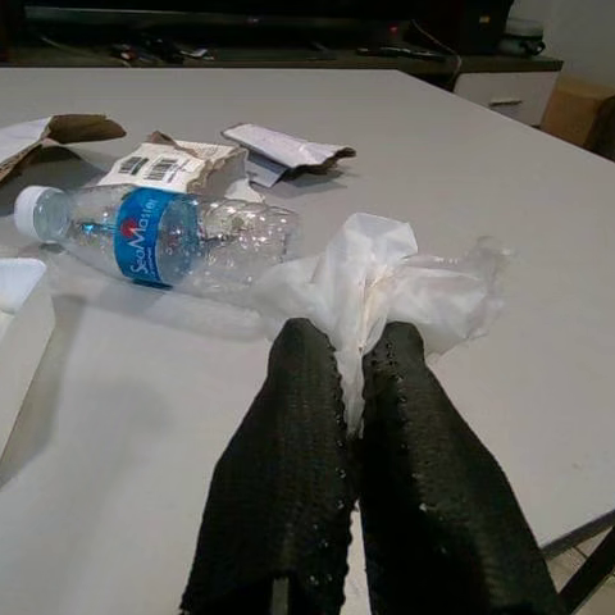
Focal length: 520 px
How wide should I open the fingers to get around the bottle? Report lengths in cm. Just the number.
4.9
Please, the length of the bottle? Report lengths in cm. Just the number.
15.4
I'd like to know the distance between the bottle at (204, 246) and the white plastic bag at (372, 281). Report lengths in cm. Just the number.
18.5
